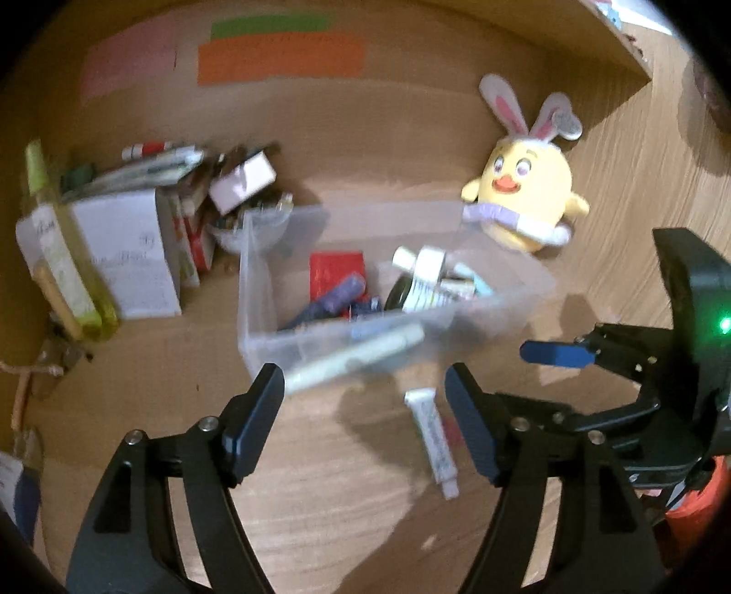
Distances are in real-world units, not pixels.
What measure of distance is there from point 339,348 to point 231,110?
12.26 inches

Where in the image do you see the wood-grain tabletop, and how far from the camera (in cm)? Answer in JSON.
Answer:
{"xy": [320, 480], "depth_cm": 15.3}

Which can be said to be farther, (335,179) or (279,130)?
(335,179)

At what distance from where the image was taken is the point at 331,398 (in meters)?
0.202

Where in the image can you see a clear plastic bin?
(256,293)

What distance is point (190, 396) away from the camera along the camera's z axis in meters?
0.183

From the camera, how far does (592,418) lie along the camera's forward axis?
9.6 centimetres

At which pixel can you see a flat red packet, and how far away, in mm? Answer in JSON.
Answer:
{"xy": [336, 272], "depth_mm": 268}

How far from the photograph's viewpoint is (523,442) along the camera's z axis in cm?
6.2

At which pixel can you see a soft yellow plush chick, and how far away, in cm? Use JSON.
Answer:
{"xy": [526, 192], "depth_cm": 31.2}

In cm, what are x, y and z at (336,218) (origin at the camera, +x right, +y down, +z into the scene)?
(-3.0, -8.0, 28.1)

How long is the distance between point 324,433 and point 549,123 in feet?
1.605

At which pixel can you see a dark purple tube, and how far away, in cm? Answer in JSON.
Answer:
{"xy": [341, 297], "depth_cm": 23.3}

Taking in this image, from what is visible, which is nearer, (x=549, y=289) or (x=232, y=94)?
(x=549, y=289)

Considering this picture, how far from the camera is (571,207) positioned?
0.287 meters

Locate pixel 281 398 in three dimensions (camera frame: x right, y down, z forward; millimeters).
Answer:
(-35, 42, 108)

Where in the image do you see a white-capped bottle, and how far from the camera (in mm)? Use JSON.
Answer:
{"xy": [425, 267], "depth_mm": 266}

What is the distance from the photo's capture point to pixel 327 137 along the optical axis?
0.326 meters

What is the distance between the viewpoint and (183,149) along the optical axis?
0.764 feet

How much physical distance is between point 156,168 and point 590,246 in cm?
56.8

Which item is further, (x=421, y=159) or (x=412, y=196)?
(x=412, y=196)

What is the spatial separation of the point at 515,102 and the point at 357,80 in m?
0.239

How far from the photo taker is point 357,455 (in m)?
0.169
